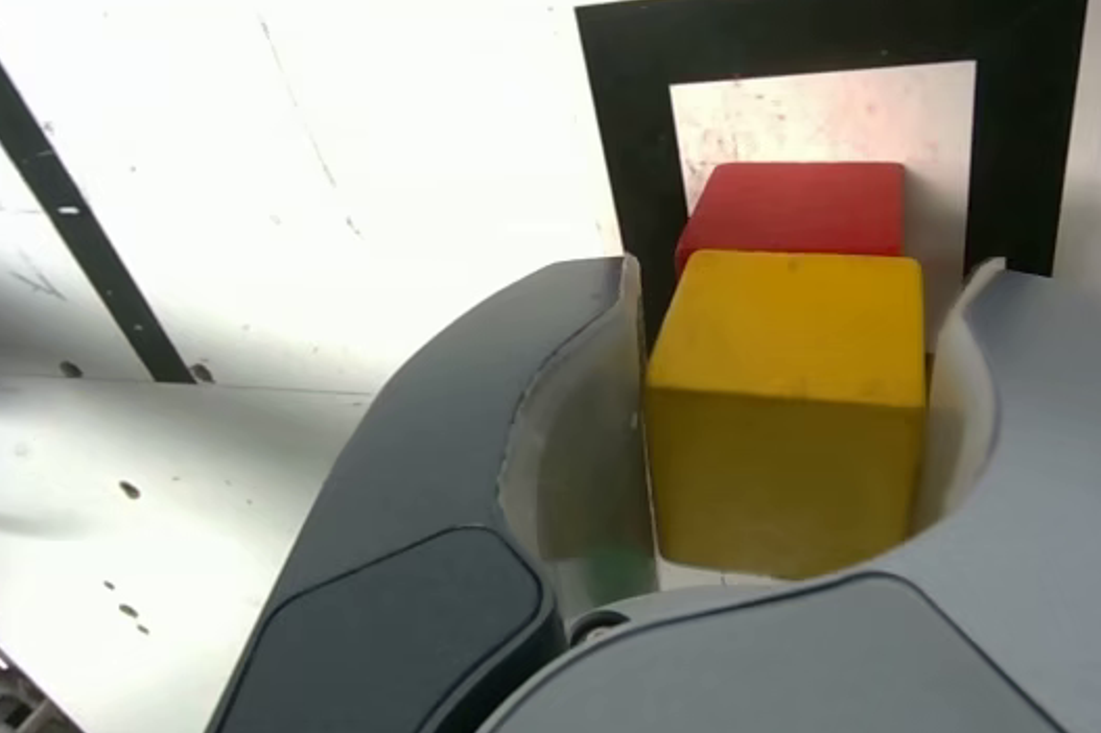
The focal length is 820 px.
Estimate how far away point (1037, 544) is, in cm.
6.5
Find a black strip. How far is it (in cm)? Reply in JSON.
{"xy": [3, 109], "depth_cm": 23.3}
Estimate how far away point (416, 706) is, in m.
0.06
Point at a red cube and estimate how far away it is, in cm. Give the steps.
Pixel: (755, 205)
Endpoints: (690, 219), (901, 203)
Span in the image = √((901 - 690)² + (219 - 203)²) = 212 px
Real span ≈ 4.1 cm
Depth = focal length × real span / span in the image = 820 × 4.1 / 212 = 15.9 cm
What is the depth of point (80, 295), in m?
0.27
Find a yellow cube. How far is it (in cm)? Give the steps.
Pixel: (788, 360)
Endpoints: (647, 410), (923, 420)
Span in the image = √((923 - 647)² + (420 - 410)²) = 276 px
Real span ≈ 3.9 cm
Depth = focal length × real span / span in the image = 820 × 3.9 / 276 = 11.6 cm
